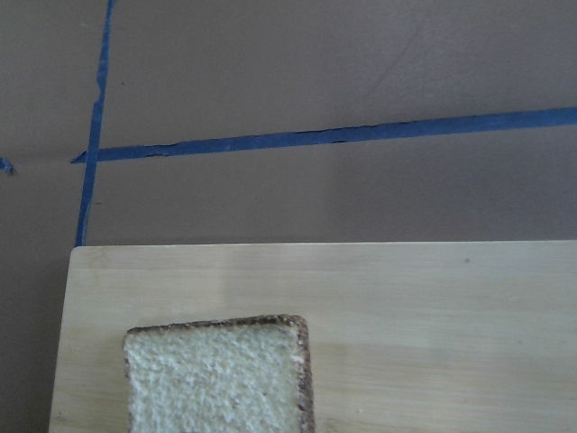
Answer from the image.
What distance is pixel x=187, y=62 from the camera at, in inches? Roughly is fine. Tell me briefly. 12 inches or so.
What distance is pixel x=422, y=254 from the camera at, in inches? Roughly is fine. Tell me briefly. 9 inches or so.
What distance is pixel x=516, y=270 from the camera at, in inches? Roughly is fine. Tell me briefly. 8 inches or so.
What distance is pixel x=500, y=377 from the camera at, in inches? Roughly is fine. Tell me briefly. 8 inches or so.
